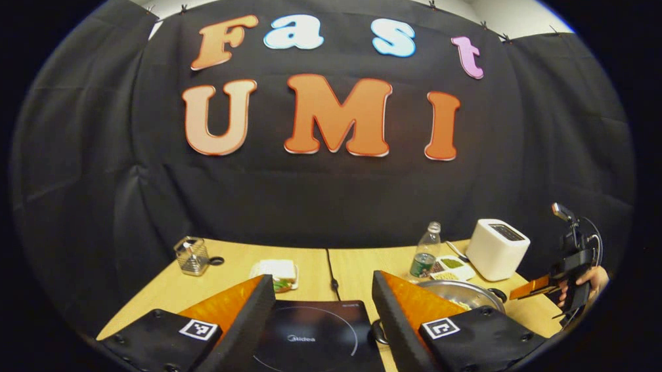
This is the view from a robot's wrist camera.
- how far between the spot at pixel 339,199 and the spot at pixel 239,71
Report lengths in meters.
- 0.606 meters or so.
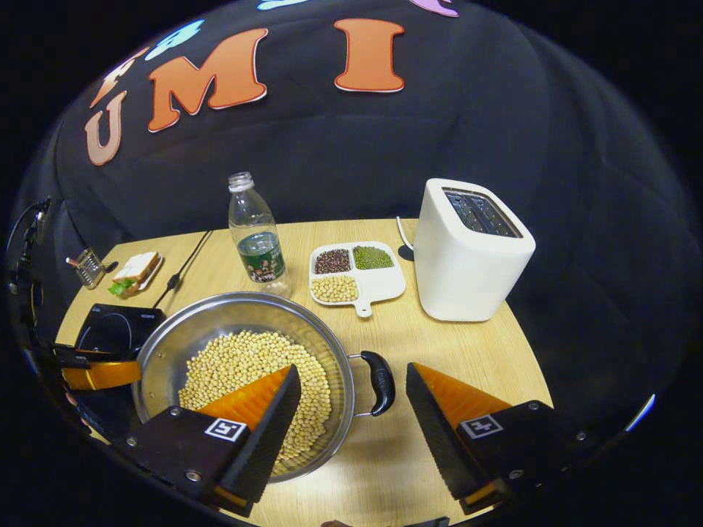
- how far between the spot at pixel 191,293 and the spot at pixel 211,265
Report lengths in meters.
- 0.089 meters or so.
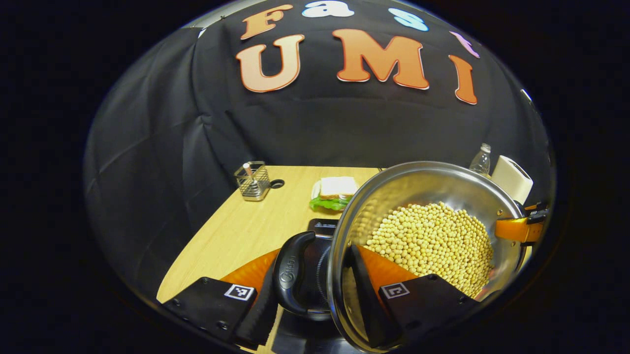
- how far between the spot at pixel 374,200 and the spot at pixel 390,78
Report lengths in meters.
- 0.478 meters or so.
